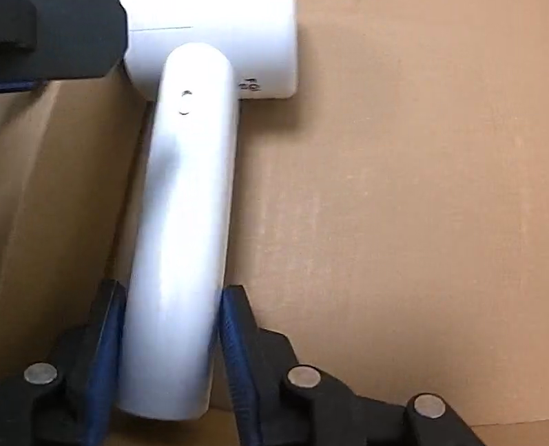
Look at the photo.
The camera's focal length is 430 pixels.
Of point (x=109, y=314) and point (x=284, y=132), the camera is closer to point (x=109, y=314).
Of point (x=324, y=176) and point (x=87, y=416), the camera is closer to point (x=87, y=416).
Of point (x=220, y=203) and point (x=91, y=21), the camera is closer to point (x=91, y=21).
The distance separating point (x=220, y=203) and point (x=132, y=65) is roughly 0.057 m.
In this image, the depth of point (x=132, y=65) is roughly 0.129 m.
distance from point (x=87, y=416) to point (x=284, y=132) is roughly 0.146 m
